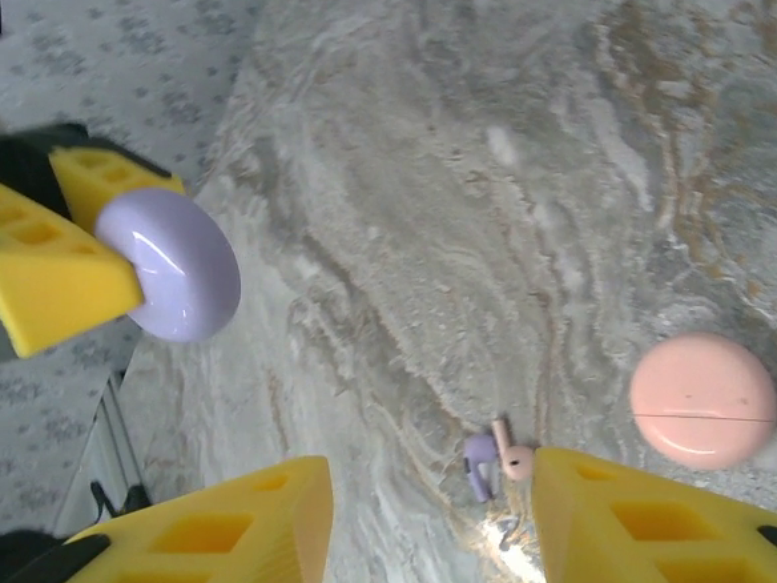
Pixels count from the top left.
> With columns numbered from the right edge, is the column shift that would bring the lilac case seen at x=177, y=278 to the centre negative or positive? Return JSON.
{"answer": "negative"}
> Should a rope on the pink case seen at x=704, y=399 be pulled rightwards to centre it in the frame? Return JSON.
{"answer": "no"}
